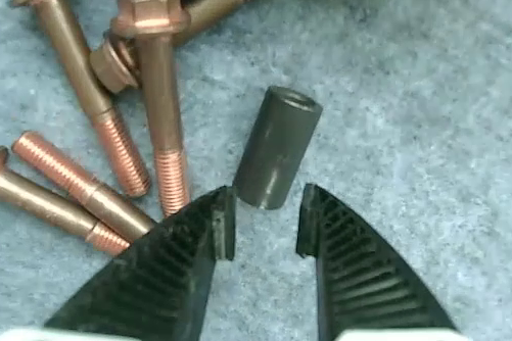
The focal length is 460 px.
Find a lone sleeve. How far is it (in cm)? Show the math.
Location: (277, 148)
Opposite edges: (252, 206), (298, 92)
Size in pixels = √((298 - 252)² + (206 - 92)²) = 123 px
True size ≈ 3.7 cm
Distance from the camera = focal length · true size / size in pixels = 460 · 3.7 / 123 = 13.8 cm
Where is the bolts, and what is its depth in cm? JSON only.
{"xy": [159, 93], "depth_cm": 12.9}
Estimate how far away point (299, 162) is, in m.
0.140
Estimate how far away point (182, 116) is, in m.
0.148
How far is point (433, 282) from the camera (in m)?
0.161
